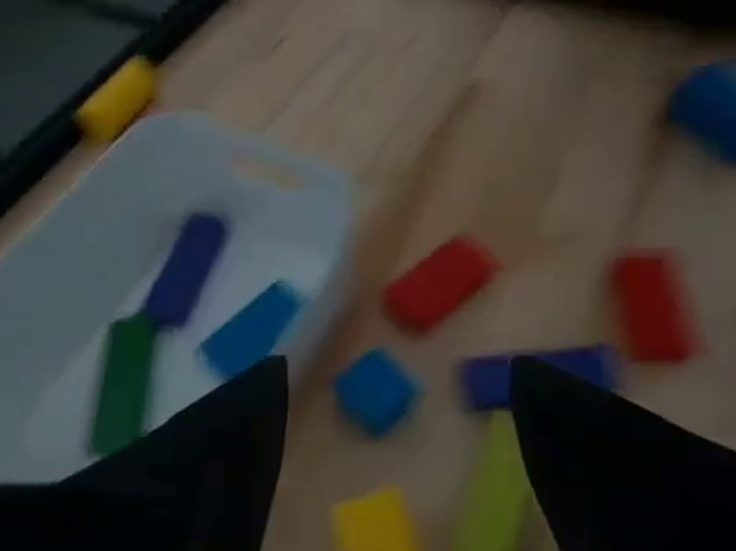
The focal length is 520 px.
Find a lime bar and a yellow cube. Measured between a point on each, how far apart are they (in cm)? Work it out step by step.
Lime bar: at (490, 489), depth ≈ 23.3 cm
Yellow cube: at (373, 526), depth ≈ 21.7 cm
Gap in the image plane ≈ 5.4 cm
Depth gap = 23.3 - 21.7 = 1.6 cm
Distance = sqrt(gap in the image plane^2 + depth gap^2) = sqrt(5.4^2 + 1.6^2) = 5.6 cm
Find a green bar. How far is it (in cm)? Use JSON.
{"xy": [126, 383], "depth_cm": 27.3}
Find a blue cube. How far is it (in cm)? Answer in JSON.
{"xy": [373, 391], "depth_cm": 24.8}
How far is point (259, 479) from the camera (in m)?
0.086
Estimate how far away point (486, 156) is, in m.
0.355
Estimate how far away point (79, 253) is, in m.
0.279
